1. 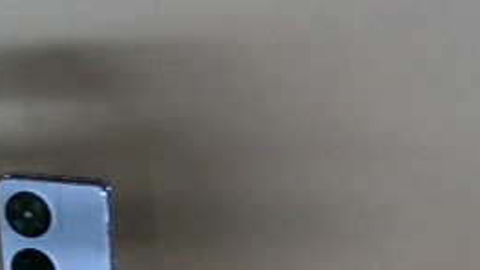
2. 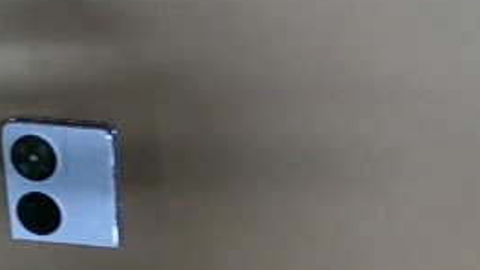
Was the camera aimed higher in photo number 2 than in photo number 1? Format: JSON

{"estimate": "no"}

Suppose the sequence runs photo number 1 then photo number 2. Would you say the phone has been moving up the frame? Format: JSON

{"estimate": "yes"}

